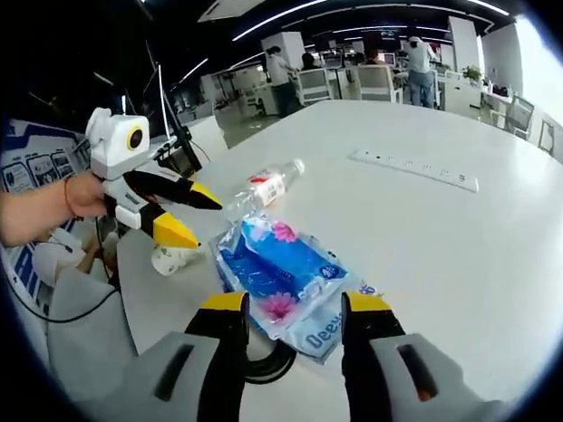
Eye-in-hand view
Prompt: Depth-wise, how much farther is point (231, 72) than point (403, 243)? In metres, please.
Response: 4.047

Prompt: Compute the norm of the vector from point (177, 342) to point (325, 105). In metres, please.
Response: 1.009

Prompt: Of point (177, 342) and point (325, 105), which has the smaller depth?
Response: point (177, 342)

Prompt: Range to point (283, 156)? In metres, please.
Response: 0.490

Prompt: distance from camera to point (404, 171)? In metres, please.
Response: 0.313

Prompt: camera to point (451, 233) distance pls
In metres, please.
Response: 0.189

